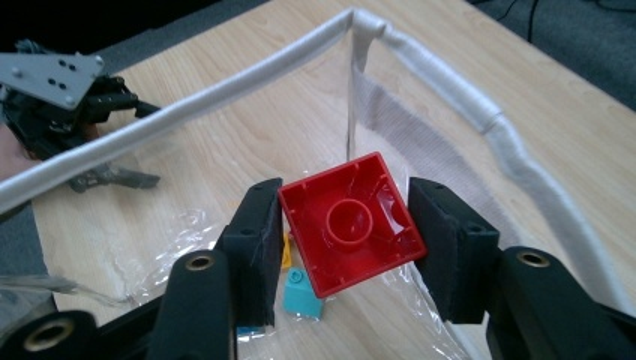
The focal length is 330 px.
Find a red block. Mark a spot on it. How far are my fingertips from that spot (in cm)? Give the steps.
Where the fingertips would meet: at (343, 205), depth ≈ 11.2 cm
Red block: at (354, 230), depth ≈ 9.7 cm
Forward = object depth - fingertip depth = 9.7 - 11.2 = -1.5 cm
Right of the fingertips ≈ 0.2 cm
Down from the fingertips ≈ 0.6 cm
Distance = sqrt(forward^2 + right^2 + down^2) = sqrt((-1.5)^2 + 0.2^2 + 0.6^2) = 1.6 cm
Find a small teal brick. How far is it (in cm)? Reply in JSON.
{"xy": [300, 303], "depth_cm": 26.6}
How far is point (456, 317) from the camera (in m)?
0.078
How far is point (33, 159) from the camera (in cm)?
32.4
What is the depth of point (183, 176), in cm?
35.6
